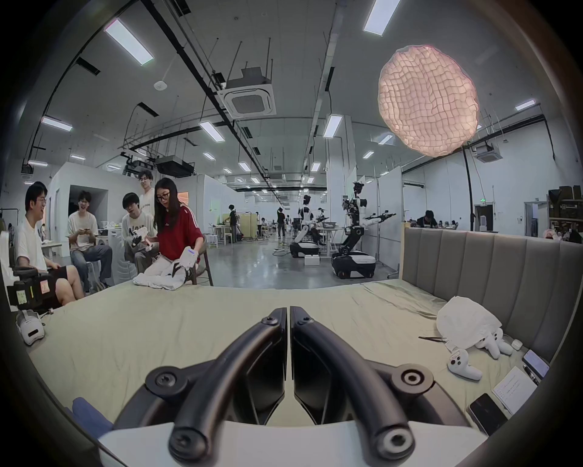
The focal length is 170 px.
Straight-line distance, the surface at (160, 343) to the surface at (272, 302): 0.54 meters.
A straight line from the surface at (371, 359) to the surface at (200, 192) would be 7.46 meters long.
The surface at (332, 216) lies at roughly 6.01 meters from the camera.
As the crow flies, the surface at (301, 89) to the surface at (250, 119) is 2.46 meters.
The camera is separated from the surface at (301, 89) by 4.09 meters.
